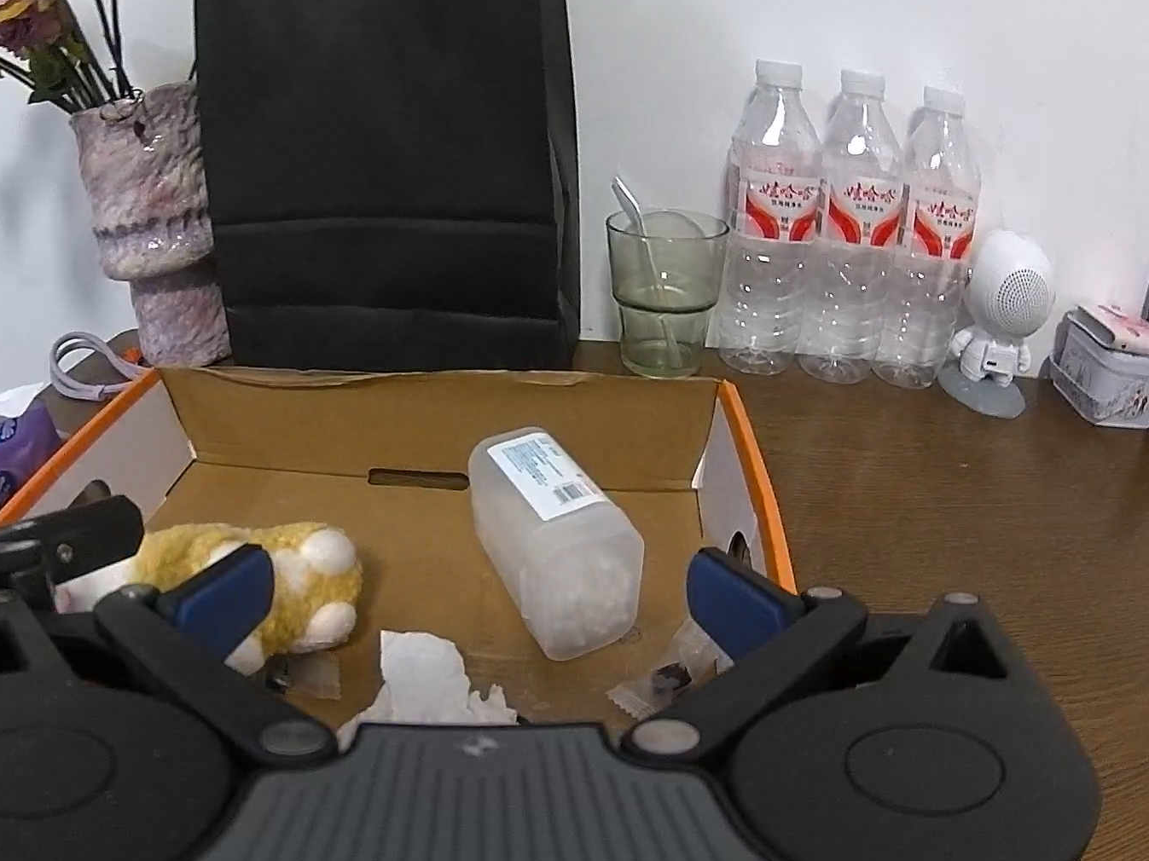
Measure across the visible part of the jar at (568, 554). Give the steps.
Physical span ≈ 10.0 cm
Edge pixels: (501, 434), (617, 641)
Span in the image = sqrt((617 - 501)^2 + (641 - 434)^2) = 237 px
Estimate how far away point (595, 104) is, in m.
0.419
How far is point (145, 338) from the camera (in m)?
0.497
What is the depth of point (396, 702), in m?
0.184
